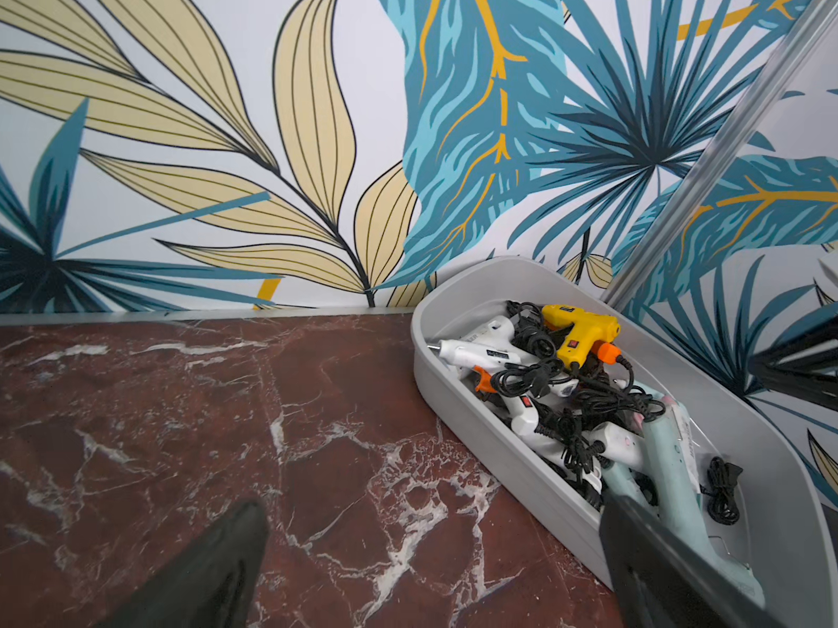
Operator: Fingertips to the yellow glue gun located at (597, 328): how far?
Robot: 0.436 meters
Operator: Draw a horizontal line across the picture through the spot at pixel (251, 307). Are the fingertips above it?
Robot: no
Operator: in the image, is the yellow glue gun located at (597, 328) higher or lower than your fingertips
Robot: higher
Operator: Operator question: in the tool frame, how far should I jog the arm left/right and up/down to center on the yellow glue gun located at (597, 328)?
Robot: right by 0.219 meters, down by 0.145 meters
